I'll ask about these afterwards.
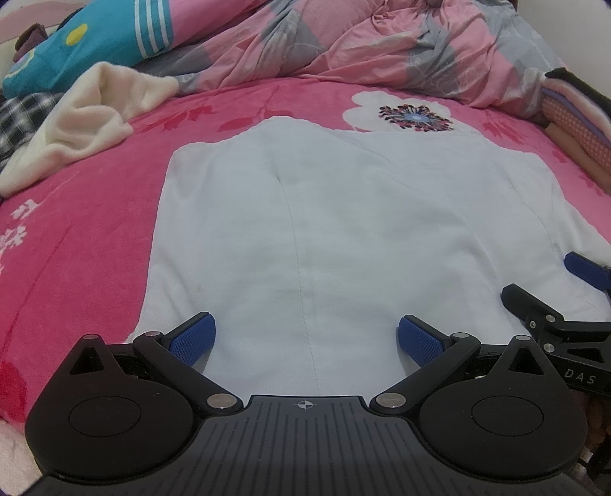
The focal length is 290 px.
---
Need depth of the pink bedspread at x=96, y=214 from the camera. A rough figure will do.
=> 214 millimeters.
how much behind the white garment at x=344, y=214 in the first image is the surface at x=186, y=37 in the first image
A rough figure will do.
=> 232 millimeters.
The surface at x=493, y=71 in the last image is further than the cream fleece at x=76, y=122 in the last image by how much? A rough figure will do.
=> 153 millimeters.
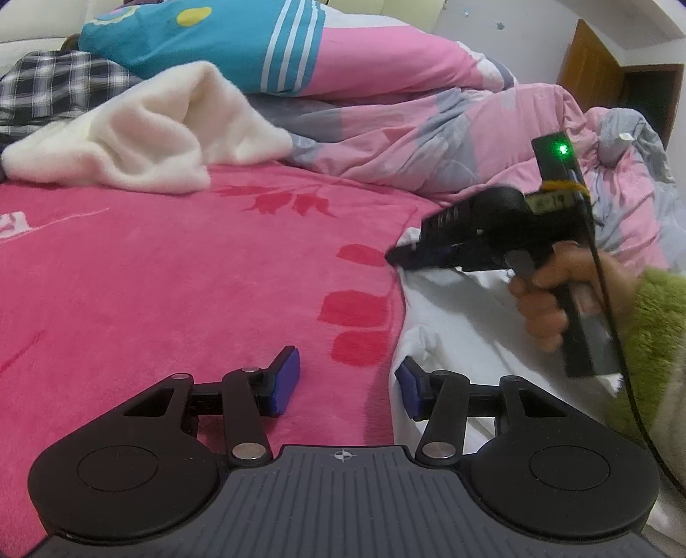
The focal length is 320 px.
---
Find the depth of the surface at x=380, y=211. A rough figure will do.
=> 393 millimeters.
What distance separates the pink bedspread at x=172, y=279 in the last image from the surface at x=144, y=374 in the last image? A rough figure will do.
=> 76 millimeters.
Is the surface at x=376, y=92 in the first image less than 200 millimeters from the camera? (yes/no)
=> No.
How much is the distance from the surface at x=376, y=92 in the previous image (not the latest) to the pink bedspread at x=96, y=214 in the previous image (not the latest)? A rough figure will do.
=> 494 millimeters.
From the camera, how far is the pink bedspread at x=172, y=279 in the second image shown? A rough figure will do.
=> 174 millimeters.
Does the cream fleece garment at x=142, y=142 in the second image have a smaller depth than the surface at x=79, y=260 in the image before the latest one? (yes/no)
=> No.
